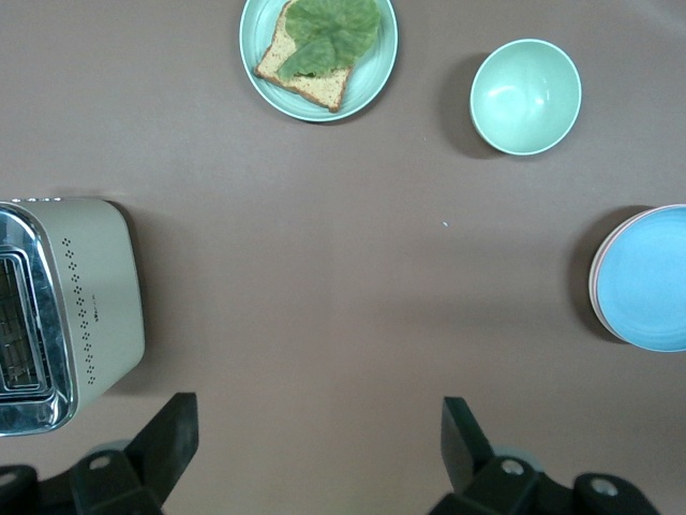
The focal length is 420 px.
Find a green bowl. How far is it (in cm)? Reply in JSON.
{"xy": [525, 101], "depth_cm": 53.6}
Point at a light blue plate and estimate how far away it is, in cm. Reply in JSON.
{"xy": [639, 267], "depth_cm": 56.6}
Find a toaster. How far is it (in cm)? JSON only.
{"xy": [72, 338], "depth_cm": 44.0}
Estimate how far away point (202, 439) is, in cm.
63.3
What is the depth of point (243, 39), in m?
0.521
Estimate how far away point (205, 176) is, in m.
0.568
